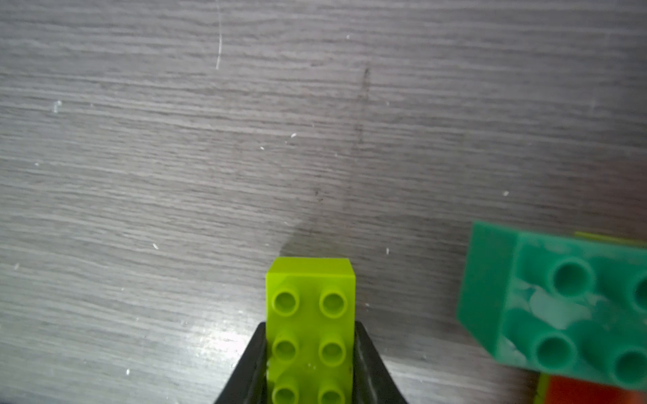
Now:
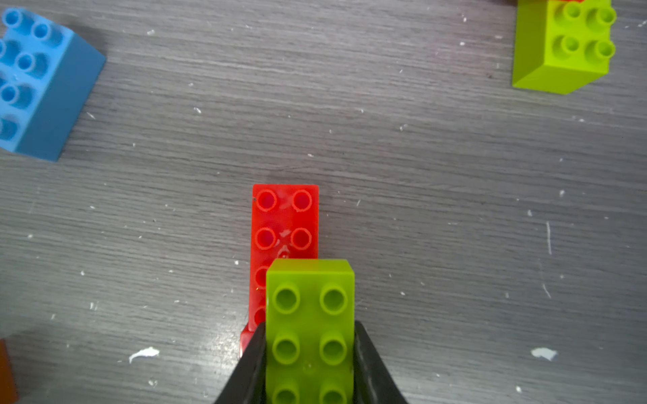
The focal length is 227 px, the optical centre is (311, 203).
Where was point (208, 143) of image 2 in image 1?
out of view
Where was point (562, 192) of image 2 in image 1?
out of view
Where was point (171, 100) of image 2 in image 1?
out of view
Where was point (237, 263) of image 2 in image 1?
out of view
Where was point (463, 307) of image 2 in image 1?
out of view
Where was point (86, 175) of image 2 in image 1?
out of view
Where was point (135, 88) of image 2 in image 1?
out of view
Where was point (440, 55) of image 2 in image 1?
out of view
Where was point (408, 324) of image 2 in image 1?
out of view
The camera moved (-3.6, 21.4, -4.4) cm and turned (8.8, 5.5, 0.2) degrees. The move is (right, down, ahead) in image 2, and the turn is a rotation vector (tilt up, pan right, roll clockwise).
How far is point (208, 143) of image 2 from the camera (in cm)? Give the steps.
Same point in image 1: out of view, so can't triangulate
Depth by eye ~ 12.6 cm
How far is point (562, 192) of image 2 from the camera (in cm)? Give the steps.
Same point in image 1: out of view, so can't triangulate
Depth by eye ~ 12.2 cm
